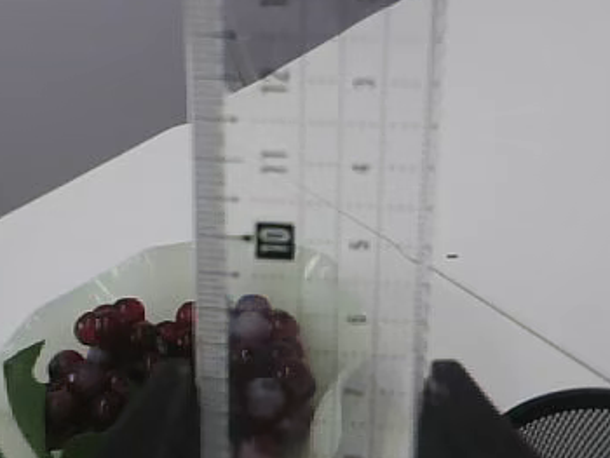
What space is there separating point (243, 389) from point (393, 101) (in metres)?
0.04

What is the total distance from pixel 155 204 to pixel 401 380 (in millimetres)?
575

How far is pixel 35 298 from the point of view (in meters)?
0.61

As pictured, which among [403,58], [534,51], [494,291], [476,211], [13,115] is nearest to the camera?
[403,58]

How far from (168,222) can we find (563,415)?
0.41m

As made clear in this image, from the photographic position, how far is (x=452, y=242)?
52.6cm

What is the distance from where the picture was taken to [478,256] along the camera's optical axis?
0.51m

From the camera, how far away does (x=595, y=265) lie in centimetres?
47.2

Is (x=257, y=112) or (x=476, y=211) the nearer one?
(x=257, y=112)

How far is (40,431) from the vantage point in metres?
0.40

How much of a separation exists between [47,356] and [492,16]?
0.51 m

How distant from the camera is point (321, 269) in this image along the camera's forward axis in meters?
0.10

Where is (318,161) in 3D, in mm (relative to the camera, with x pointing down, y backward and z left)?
(-8, -101, -2)

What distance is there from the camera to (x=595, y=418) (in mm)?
279

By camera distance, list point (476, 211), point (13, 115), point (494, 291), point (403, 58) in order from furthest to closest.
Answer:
1. point (13, 115)
2. point (476, 211)
3. point (494, 291)
4. point (403, 58)

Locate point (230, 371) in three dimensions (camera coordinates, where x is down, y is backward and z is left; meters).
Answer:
(0.018, -0.109, 0.009)

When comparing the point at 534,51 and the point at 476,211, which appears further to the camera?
the point at 534,51

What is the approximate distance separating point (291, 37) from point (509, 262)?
16.46 inches

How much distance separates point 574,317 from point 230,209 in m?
0.38

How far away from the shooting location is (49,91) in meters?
1.19

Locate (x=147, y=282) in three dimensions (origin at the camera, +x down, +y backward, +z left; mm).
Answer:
(31, -499, 92)

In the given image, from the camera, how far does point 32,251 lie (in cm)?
66.9

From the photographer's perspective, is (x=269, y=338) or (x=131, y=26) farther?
(x=131, y=26)
